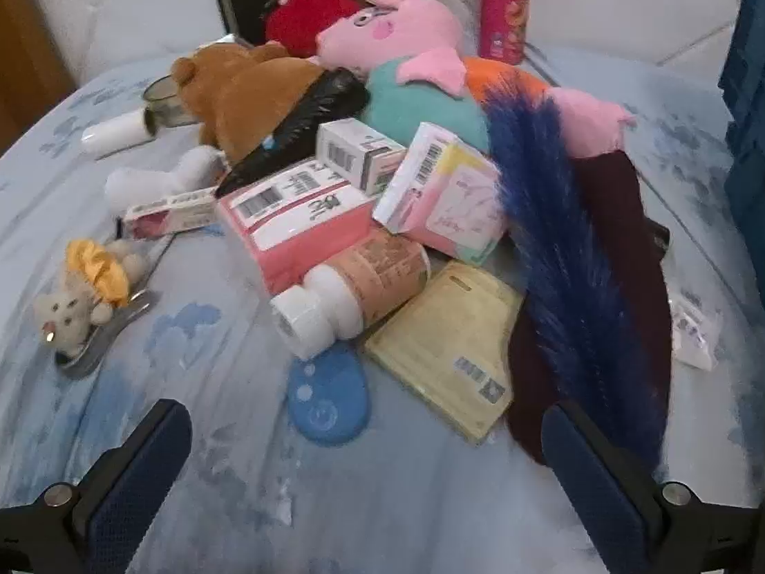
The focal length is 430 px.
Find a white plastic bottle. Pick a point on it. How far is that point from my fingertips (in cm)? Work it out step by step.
Where the fingertips would meet: pixel (369, 395), depth ≈ 12.9 cm
White plastic bottle: pixel (366, 281), depth ≈ 25.9 cm
Ahead = object depth − fingertip depth = 25.9 − 12.9 = 13.0 cm
Right of the fingertips ≈ -0.1 cm
Down from the fingertips ≈ -3.4 cm
Straight-line distance = √(ahead² + right² + down²) = √(13.0² + (-0.1)² + (-3.4)²) = 13.4 cm
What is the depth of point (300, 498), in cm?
23.6
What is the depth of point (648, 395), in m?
0.187
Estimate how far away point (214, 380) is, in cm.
28.8
